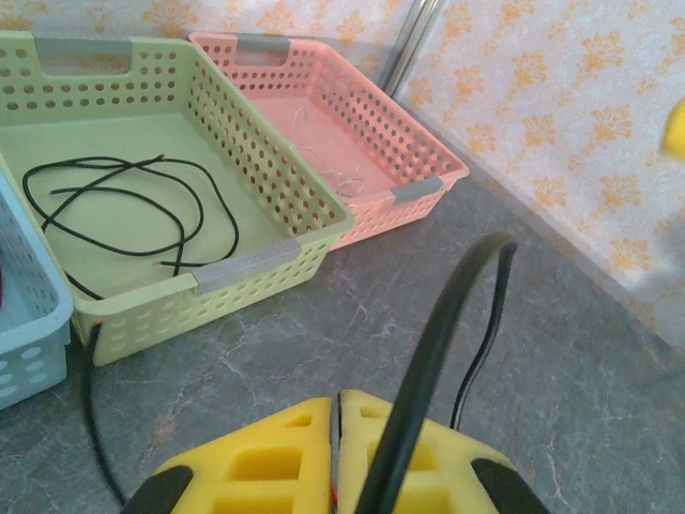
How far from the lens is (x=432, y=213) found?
551mm

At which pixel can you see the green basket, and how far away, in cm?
(258, 262), 27.4 cm

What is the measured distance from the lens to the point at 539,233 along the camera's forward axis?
622 mm

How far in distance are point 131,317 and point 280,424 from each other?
0.206 metres

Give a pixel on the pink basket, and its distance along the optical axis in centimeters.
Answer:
[428,189], 42.1 centimeters

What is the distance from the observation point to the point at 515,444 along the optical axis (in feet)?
1.165

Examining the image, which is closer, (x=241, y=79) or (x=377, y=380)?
(x=377, y=380)

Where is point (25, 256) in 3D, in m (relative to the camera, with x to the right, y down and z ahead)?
(-0.182, -0.001, 0.243)

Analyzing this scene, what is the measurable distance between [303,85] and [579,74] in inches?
15.23

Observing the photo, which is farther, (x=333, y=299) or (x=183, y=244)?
(x=333, y=299)

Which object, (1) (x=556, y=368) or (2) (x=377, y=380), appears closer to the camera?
(2) (x=377, y=380)

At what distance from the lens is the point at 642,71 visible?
53.2 centimetres

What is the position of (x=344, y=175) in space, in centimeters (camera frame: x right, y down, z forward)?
(0.8, -10.4, 52.9)

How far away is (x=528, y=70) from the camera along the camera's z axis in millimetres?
621

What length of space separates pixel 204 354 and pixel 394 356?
0.161 meters

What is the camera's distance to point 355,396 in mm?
88

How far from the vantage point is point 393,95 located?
775mm

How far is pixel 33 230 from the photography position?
9.04 inches

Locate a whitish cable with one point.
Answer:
(348,187)

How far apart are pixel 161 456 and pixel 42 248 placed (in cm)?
14.0

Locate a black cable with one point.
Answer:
[450, 311]
